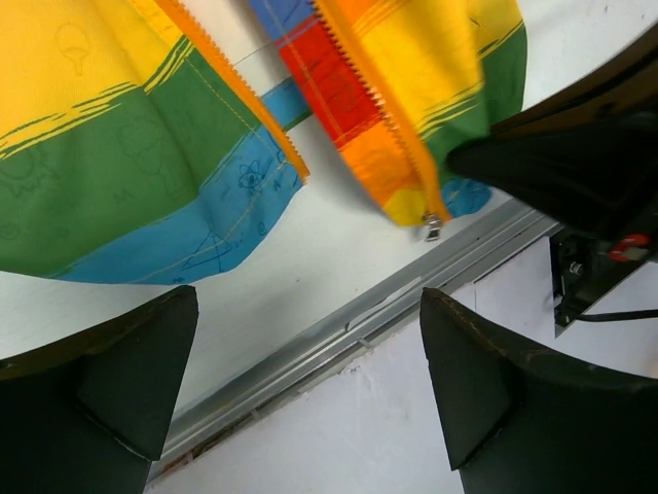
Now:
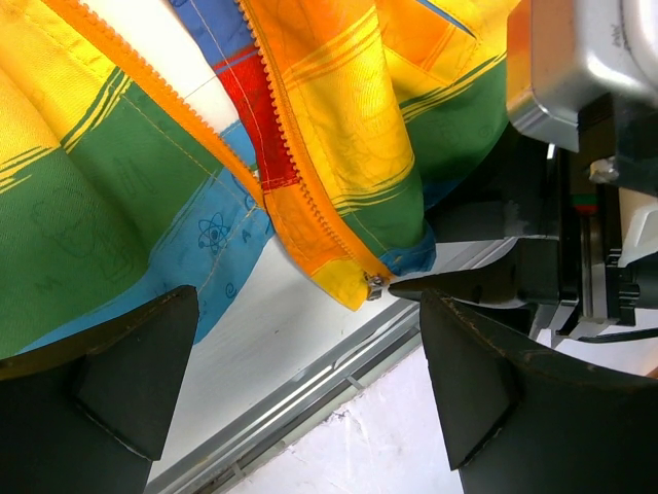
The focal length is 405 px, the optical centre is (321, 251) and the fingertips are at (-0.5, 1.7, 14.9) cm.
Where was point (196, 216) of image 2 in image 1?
[238, 162]
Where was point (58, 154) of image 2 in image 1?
[140, 91]
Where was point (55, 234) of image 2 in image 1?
[132, 153]
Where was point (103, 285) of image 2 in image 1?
[164, 201]
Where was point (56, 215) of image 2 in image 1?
[135, 138]
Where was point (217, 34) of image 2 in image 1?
[278, 13]
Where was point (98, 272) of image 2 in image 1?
[162, 189]
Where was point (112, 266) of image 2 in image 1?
[173, 186]
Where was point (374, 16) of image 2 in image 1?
out of view
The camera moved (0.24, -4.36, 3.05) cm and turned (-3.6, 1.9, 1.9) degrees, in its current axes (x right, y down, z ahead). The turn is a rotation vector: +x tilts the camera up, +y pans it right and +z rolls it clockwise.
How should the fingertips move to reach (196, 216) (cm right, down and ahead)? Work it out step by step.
Match in image 1: (238, 162)
Lens distortion: small
With the camera's turn undone = (238, 162) rotated by (3.6, -1.9, -1.9) degrees = (219, 137)
Disparity in y = 137 - 216 = -79 px
Pixels from centre = 137 - 251 = -114 px
Depth = (focal length * move down - pixels from centre * move ahead) / disparity = (405 * (-4.36) - (-114) * 3.05) / (-79) = (-1765.8 - (-347.7)) / (-79) = -1418.1 / (-79) = 18.0 cm
Right of the camera = (x - centre x) * depth / focal length = (196 - 321) * 18.0 / 405 = -5.6 cm
Down from the camera = (y - centre y) * depth / focal length = (216 - 251) * 18.0 / 405 = -1.6 cm
From the fingertips = (right, down, depth) - fingertips = (-5.6, -1.6, 18.0) - (-0.5, 1.7, 14.9) = (-5.1, -3.3, 3.1) cm
Would closing now pinch that exact spot? no
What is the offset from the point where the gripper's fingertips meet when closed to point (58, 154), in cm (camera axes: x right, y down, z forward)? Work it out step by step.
Match in image 1: (140, 91)
Lens distortion: small
With the camera's turn undone = (140, 91) rotated by (3.6, -1.9, -1.9) degrees = (112, 65)
Disparity in y = 65 - 154 = -89 px
Pixels from centre = 65 - 251 = -186 px
Depth = (focal length * move down - pixels from centre * move ahead) / disparity = (405 * (-4.36) - (-186) * 3.05) / (-89) = (-1765.8 - (-567.3)) / (-89) = -1198.5 / (-89) = 13.5 cm
Right of the camera = (x - centre x) * depth / focal length = (58 - 321) * 13.5 / 405 = -8.8 cm
Down from the camera = (y - centre y) * depth / focal length = (154 - 251) * 13.5 / 405 = -3.2 cm
From the fingertips = (right, down, depth) - fingertips = (-8.8, -3.2, 13.5) - (-0.5, 1.7, 14.9) = (-8.3, -4.9, -1.4) cm
Would closing now pinch that exact spot? no
